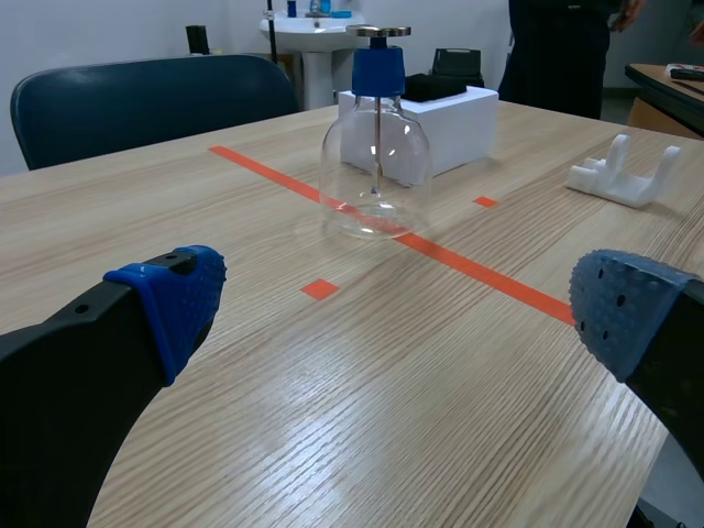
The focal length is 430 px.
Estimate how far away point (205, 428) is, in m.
0.206
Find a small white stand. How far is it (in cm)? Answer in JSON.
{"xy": [602, 178], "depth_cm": 43.9}
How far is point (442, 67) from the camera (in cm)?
241.4
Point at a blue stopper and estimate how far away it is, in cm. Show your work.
Pixel: (380, 72)
Endpoints: (354, 67), (404, 67)
Apparent size = 404 - 354 = 50 px
Physical size ≈ 3.6 cm
Distance from the camera = focal length * physical size / apparent size = 430 * 3.6 / 50 = 31.0 cm
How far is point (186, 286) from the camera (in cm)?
9.7
